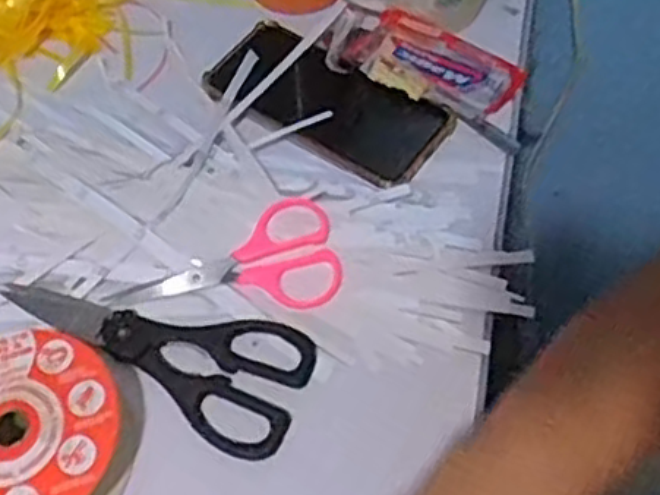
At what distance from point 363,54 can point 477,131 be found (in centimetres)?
9.6

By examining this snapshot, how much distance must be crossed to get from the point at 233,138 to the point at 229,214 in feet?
0.211

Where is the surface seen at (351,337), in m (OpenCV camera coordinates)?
(0.012, 0.051, 0.532)

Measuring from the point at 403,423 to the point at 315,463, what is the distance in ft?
0.175

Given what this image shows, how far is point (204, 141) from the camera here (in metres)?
0.593

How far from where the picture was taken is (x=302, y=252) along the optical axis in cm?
55.0

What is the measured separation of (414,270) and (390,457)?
112 mm

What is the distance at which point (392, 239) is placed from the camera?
55.7 cm

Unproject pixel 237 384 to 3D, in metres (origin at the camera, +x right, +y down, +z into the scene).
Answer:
(-0.053, 0.077, 0.517)

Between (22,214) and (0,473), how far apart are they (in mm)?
178

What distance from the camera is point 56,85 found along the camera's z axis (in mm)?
653

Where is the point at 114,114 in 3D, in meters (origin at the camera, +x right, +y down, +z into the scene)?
(-0.150, -0.092, 0.615)

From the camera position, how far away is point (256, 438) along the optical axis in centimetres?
50.0

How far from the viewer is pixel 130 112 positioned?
617 mm

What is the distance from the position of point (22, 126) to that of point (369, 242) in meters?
0.257

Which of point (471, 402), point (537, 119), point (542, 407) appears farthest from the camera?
point (537, 119)

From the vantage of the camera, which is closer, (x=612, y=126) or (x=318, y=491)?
(x=318, y=491)

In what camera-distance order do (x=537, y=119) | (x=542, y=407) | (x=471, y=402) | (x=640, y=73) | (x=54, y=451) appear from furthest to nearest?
(x=537, y=119) > (x=640, y=73) > (x=471, y=402) > (x=54, y=451) > (x=542, y=407)

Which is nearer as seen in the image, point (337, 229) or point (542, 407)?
point (542, 407)

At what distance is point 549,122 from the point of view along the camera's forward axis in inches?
35.32

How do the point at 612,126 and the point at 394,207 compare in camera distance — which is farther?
the point at 612,126

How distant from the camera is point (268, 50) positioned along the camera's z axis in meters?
0.641

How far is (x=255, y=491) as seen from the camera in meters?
0.488
